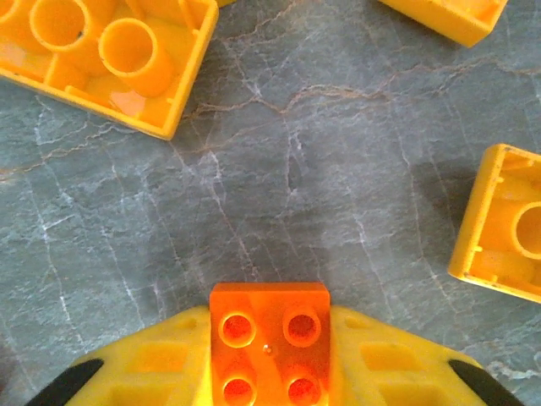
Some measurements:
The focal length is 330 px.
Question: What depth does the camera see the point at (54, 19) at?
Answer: Around 7.4 cm.

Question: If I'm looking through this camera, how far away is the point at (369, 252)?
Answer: Around 9.6 cm.

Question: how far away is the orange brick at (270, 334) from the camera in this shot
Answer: Around 8.3 cm.

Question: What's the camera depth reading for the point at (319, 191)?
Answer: Around 9.5 cm.

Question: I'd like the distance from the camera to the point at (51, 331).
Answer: Around 9.4 cm.

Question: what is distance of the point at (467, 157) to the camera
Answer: Around 9.6 cm.

